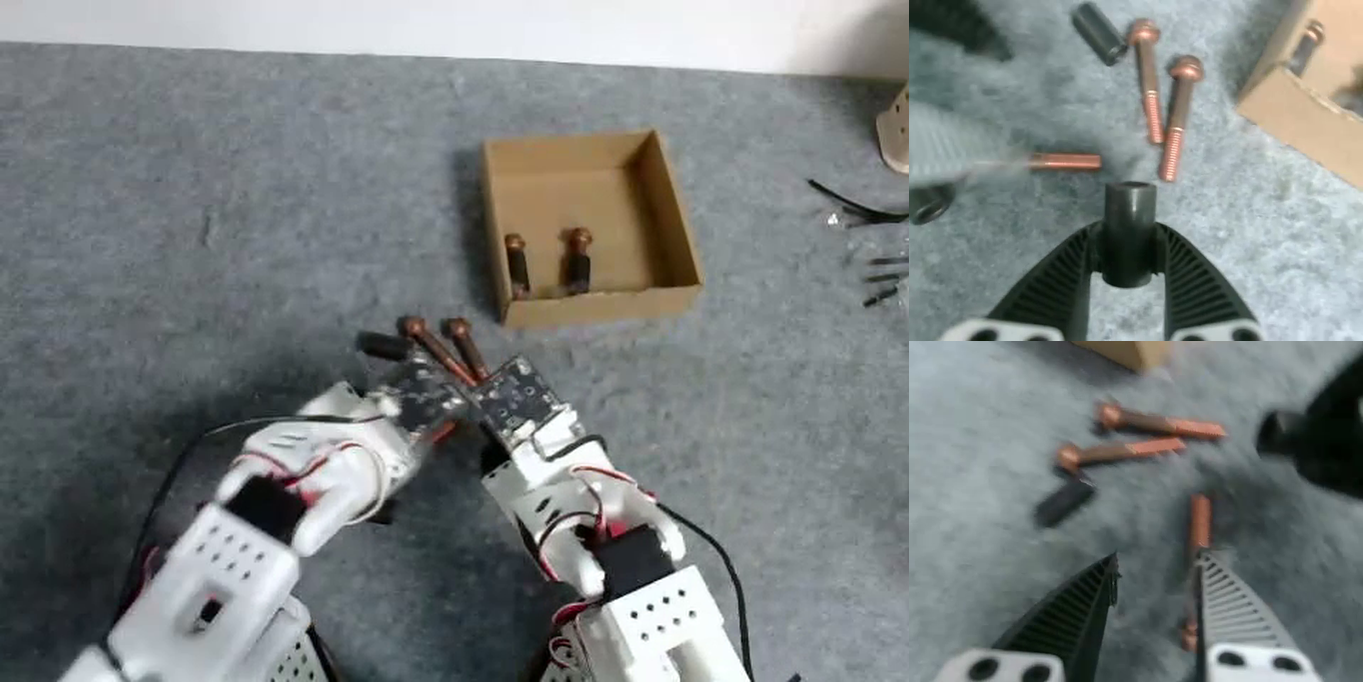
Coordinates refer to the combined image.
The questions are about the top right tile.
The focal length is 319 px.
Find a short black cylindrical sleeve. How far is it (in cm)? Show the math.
Position in the image: (1130, 213)
Opposite edges: (1102, 234), (1155, 234)
Apparent span = 1155 - 1102 = 53 px
Real span: about 1.9 cm
Depth = focal length * real span / apparent span = 319 * 1.9 / 53 = 11.4 cm
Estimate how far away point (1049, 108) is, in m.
0.173
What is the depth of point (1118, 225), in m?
0.108
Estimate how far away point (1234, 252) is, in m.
0.169
